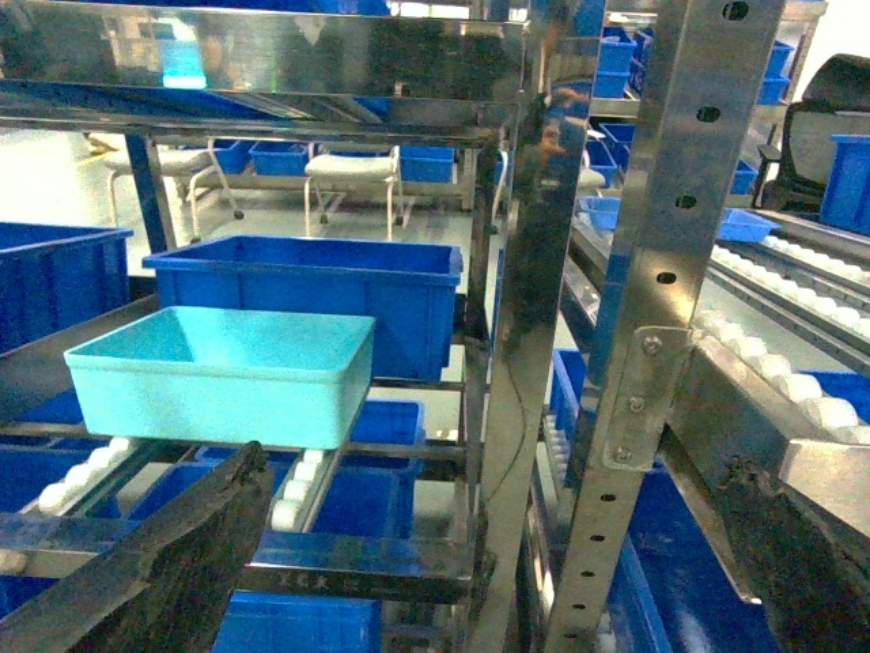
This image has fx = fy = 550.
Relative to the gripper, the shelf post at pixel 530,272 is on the right.
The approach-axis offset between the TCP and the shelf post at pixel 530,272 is 9.0 inches.
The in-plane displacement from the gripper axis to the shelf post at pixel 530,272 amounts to 1.5 inches right and 2.4 inches down.
